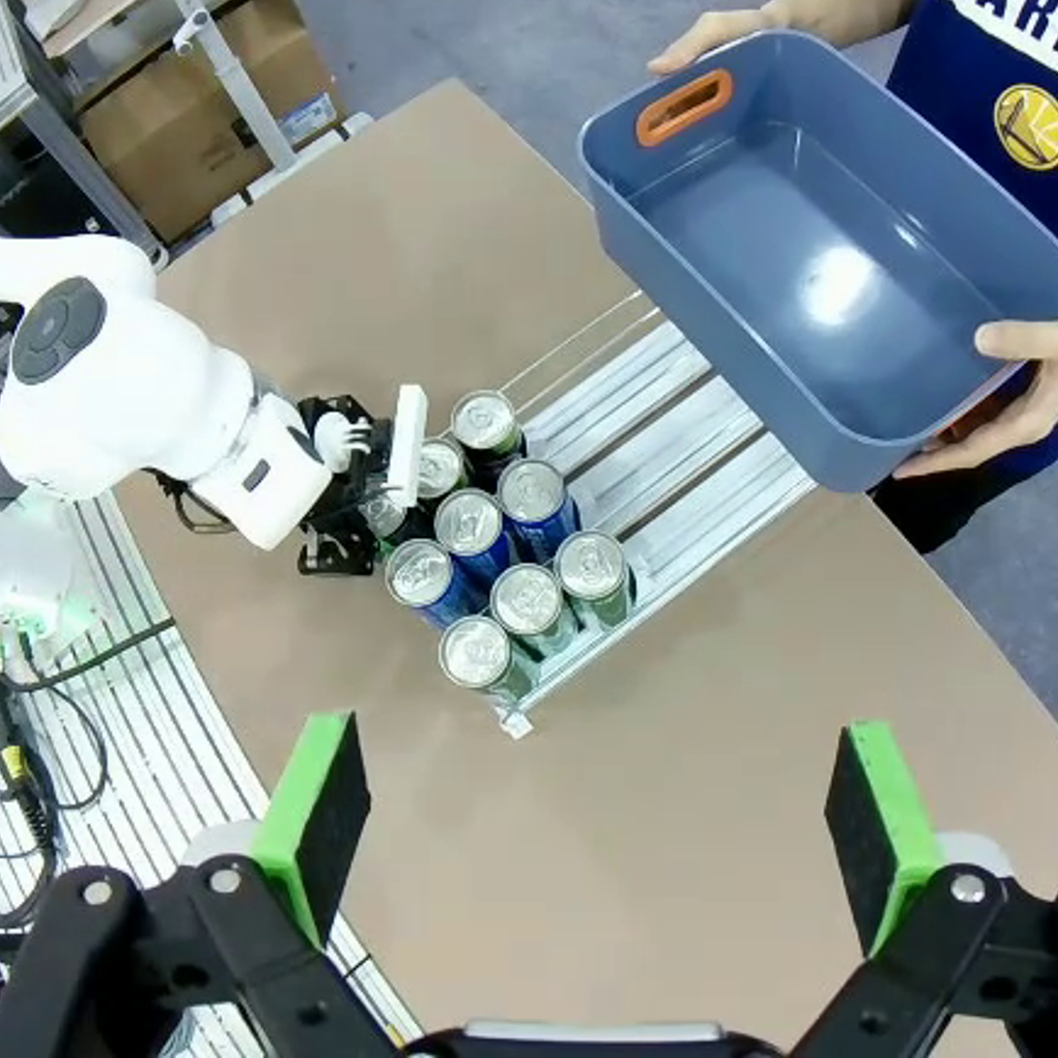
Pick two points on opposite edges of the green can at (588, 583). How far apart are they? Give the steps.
Real size ≈ 4.9 cm
Opposite edges: (567, 594), (628, 563)
Apparent size = √((628 - 567)² + (594 - 563)²) = 68 px
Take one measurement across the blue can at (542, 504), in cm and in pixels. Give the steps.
Real size ≈ 4.7 cm
Opposite edges: (513, 523), (567, 490)
Apparent size = √((567 - 513)² + (523 - 490)²) = 63 px
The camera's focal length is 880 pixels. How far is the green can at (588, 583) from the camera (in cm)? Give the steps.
Depth = focal length · real size / apparent size = 880 · 4.9 / 68 = 63.4 cm
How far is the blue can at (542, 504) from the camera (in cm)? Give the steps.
Depth = focal length · real size / apparent size = 880 · 4.7 / 63 = 65.7 cm
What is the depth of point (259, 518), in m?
0.51
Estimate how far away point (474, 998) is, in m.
0.66
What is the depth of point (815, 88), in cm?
55.1
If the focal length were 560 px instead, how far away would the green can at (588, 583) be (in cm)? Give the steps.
Depth = focal length · real size / apparent size = 560 · 4.9 / 68 = 40.4 cm
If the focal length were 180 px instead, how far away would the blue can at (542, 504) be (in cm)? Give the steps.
Depth = focal length · real size / apparent size = 180 · 4.7 / 63 = 13.4 cm
